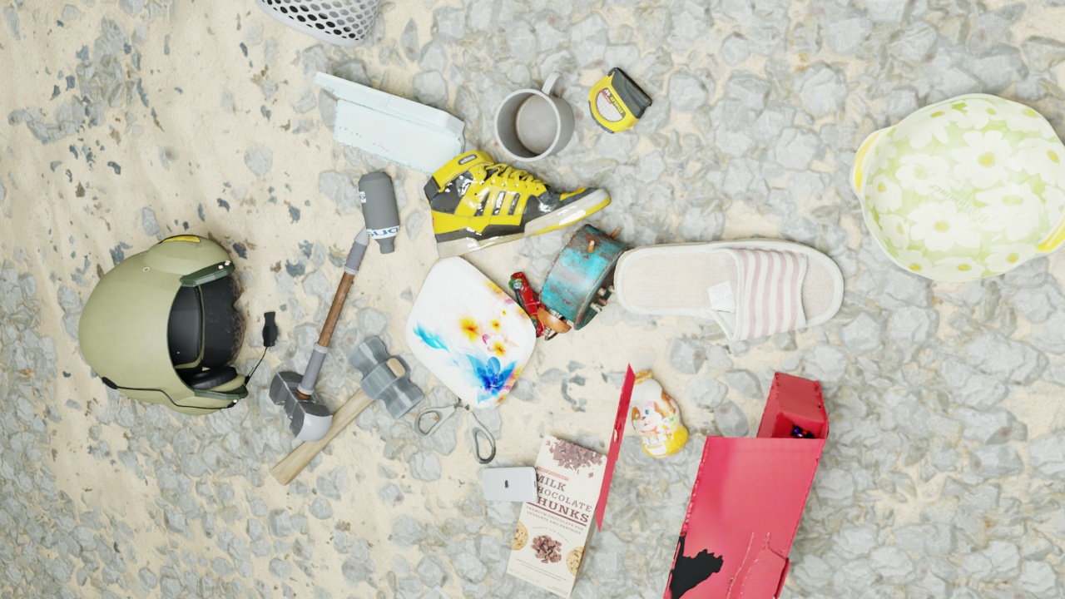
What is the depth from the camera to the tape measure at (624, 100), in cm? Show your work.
Edges: (596, 82), (636, 122)
Actual size across the line of sight ≈ 6.7 cm
Apparent size = √((636 - 596)² + (122 - 82)²) = 57 px
Focal length ≈ 760 px
Distance = focal length × actual size / apparent size = 760 × 6.7 / 57 = 89.3 cm
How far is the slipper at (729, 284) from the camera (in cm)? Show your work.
Edges: (614, 290), (844, 290)
Actual size across the line of sight ≈ 26.2 cm
Apparent size = 844 - 614 = 230 px
Distance = focal length × actual size / apparent size = 760 × 26.2 / 230 = 86.6 cm
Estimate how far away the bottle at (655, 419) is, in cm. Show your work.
Edges: (636, 372), (671, 455)
Actual size across the line of sight ≈ 11.4 cm
Apparent size = √((671 - 636)² + (455 - 372)²) = 90 px
Distance = focal length × actual size / apparent size = 760 × 11.4 / 90 = 96.3 cm
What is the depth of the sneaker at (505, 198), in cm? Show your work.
Edges: (435, 238), (608, 192)
Actual size across the line of sight ≈ 22.2 cm
Apparent size = √((608 - 435)² + (238 - 192)²) = 179 px
Distance = focal length × actual size / apparent size = 760 × 22.2 / 179 = 94.3 cm
